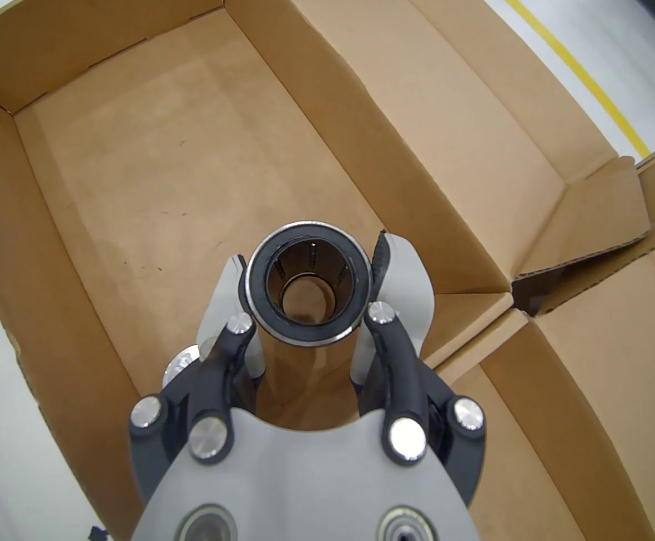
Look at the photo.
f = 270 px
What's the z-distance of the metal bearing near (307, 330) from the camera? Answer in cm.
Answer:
About 10.5 cm from the camera.
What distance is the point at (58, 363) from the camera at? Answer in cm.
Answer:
Its depth is about 12.3 cm.
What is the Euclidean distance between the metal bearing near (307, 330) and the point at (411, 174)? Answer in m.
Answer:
Approximately 0.099 m.
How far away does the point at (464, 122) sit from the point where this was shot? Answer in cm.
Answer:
The camera is 18.0 cm from the point at (464, 122).
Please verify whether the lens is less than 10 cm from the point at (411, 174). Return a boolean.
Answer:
false
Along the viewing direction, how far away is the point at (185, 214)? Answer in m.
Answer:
I'd say 0.181 m.
